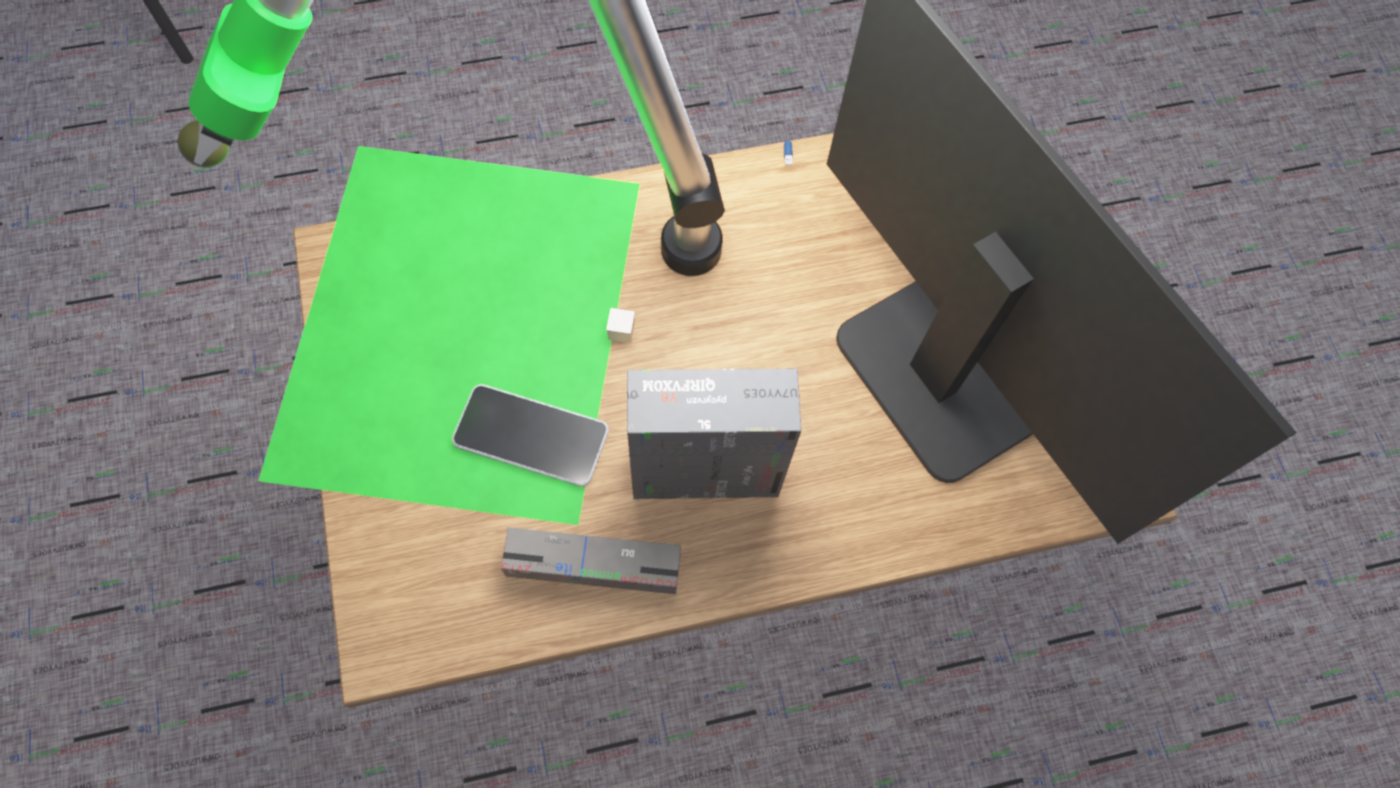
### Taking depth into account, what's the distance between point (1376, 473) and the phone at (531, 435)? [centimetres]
Around 181.9 cm, point to point.

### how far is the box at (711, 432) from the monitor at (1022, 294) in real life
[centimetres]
Close to 30.8 cm.

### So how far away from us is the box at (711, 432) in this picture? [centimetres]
96.6 cm.

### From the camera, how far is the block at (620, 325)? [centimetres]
Its depth is about 120.3 cm.

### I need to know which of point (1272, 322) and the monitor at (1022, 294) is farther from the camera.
The more distant is point (1272, 322).

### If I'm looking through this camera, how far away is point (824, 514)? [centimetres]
Point (824, 514) sits about 115.8 cm away.

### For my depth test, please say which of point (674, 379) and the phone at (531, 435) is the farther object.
It's the phone at (531, 435).

